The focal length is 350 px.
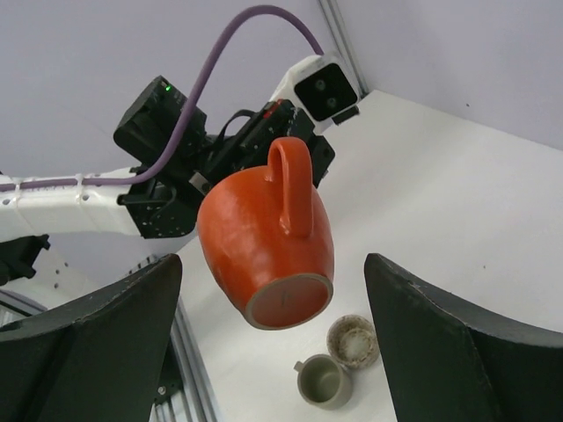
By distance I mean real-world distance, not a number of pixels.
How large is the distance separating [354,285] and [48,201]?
0.451 m

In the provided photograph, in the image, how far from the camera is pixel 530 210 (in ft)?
1.699

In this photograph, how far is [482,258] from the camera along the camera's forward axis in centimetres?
50.9

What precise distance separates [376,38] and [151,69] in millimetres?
492

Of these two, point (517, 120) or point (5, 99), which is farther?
point (5, 99)

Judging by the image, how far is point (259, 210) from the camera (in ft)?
0.459

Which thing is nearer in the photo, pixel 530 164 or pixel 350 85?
pixel 350 85

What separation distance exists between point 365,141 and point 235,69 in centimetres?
34.4

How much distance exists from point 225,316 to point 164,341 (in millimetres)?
577

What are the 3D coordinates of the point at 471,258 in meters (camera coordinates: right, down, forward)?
(0.287, 0.067, 0.518)

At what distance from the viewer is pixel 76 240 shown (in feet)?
2.724

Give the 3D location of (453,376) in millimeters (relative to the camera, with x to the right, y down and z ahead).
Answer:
(38, 36, 76)

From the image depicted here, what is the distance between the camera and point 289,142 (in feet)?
0.447

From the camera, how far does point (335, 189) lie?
75.1 centimetres

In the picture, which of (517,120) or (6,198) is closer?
(6,198)

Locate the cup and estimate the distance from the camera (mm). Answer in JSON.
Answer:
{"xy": [264, 237], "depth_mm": 134}

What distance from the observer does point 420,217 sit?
605mm

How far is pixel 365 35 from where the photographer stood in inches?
30.87
